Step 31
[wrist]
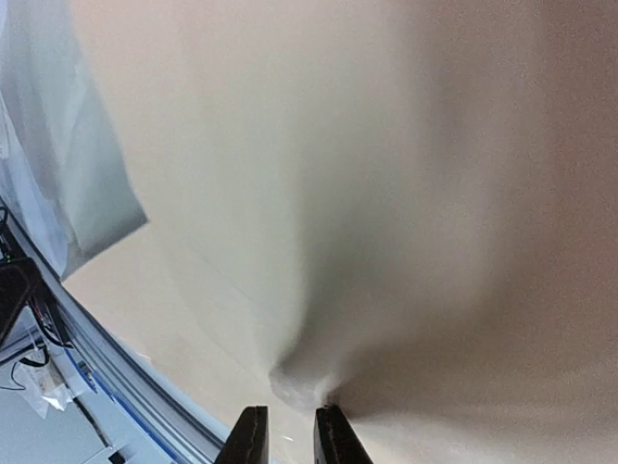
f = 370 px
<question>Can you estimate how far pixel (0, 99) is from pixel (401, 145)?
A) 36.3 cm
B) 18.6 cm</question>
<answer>A</answer>
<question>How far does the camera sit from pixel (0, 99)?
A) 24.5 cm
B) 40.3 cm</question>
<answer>A</answer>
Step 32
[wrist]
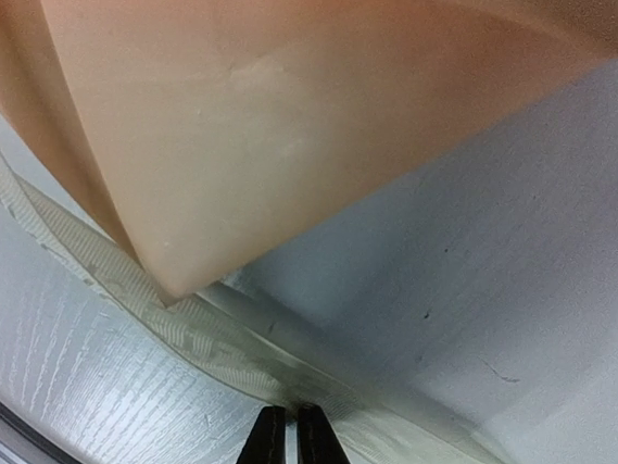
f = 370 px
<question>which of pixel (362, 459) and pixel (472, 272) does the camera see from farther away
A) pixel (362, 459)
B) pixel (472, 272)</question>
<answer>A</answer>
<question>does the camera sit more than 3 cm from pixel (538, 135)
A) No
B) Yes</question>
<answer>B</answer>
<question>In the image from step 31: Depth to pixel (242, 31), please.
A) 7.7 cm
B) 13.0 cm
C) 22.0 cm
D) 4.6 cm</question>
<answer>A</answer>
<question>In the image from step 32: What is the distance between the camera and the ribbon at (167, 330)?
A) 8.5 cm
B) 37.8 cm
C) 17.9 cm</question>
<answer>A</answer>
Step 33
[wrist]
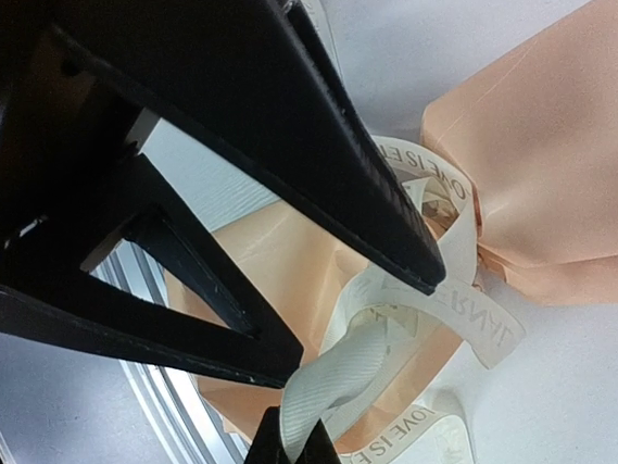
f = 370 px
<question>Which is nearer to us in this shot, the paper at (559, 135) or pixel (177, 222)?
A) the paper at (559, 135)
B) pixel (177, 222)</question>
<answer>B</answer>
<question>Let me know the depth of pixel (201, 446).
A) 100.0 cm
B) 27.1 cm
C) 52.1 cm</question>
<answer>B</answer>
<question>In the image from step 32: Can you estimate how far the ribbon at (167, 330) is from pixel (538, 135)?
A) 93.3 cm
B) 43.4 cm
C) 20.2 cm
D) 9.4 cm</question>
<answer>D</answer>
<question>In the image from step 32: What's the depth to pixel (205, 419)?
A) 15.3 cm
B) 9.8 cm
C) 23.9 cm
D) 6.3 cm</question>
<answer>B</answer>
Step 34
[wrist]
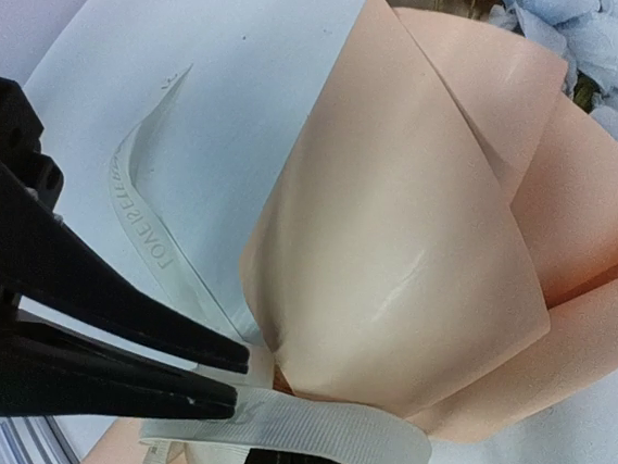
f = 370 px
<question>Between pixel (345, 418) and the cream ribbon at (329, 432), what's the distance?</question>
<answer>0.6 cm</answer>
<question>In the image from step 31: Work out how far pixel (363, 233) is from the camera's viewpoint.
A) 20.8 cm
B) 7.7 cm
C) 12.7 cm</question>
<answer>B</answer>
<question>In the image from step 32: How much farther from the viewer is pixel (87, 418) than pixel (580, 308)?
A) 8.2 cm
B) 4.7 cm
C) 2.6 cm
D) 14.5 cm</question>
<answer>C</answer>
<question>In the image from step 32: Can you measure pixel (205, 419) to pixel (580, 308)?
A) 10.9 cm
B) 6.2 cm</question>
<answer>A</answer>
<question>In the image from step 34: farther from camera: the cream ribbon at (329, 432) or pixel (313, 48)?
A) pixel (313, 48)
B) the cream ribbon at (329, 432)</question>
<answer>A</answer>
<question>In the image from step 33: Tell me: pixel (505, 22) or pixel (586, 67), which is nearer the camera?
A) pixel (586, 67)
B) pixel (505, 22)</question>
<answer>A</answer>
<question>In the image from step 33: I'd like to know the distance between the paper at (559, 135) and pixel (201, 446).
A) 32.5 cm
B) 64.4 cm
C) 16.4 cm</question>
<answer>A</answer>
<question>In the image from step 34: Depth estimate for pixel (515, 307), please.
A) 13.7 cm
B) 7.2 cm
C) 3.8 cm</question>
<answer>B</answer>
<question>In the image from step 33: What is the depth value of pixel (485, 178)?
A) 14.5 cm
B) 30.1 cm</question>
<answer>A</answer>
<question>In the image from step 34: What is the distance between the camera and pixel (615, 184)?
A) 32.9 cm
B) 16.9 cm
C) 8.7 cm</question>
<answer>C</answer>
